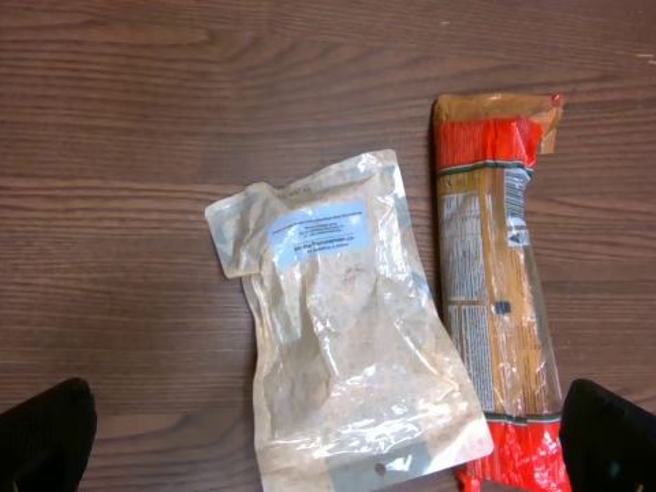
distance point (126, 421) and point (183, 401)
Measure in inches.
Estimated: 1.5 inches.
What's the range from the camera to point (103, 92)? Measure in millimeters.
I'd estimate 319 millimeters.
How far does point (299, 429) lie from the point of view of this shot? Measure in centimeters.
29.3 centimeters.
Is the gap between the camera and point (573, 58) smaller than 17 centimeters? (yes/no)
No.
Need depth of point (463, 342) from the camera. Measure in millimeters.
322 millimeters or so.
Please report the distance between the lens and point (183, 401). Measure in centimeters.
Depth: 30.5 centimeters.
